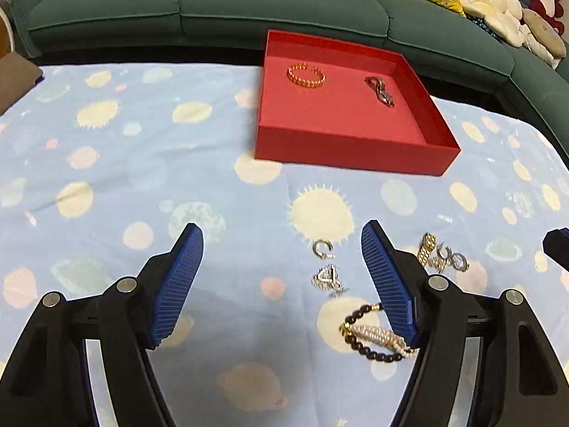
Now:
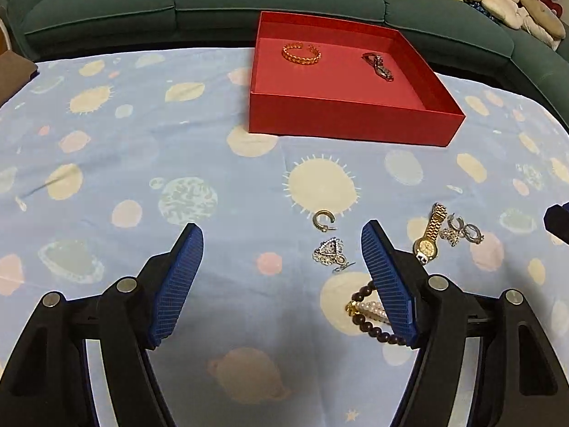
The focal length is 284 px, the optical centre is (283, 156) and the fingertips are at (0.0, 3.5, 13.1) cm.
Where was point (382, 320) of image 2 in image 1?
[371, 340]
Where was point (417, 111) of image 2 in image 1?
[416, 145]
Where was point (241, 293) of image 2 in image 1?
[247, 314]
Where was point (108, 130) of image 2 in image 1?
[116, 148]
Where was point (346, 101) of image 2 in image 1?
[349, 136]
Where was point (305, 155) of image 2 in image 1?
[307, 184]
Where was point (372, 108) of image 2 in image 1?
[373, 141]
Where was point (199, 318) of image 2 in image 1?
[206, 335]
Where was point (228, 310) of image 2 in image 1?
[235, 329]
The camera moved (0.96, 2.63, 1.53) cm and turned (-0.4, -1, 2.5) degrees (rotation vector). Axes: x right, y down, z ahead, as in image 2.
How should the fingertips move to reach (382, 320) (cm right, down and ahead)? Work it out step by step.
In image 1: (371, 340)
Lens distortion: too large to triangulate
Depth ≈ 17.0 cm
Right of the camera ≈ 7.0 cm
Down from the camera ≈ 11.7 cm
Offset = (right, down, depth) - fingertips = (7.0, 11.7, 17.0) - (0.0, 3.5, 13.1) = (7.0, 8.2, 3.9) cm
Would closing now pinch that exact spot? no
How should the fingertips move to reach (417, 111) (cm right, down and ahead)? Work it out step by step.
In image 1: (416, 145)
Lens distortion: too large to triangulate
Depth ≈ 26.5 cm
Right of the camera ≈ 13.7 cm
Down from the camera ≈ -4.6 cm
Offset = (right, down, depth) - fingertips = (13.7, -4.6, 26.5) - (0.0, 3.5, 13.1) = (13.7, -8.1, 13.4) cm
Would closing now pinch that exact spot? no
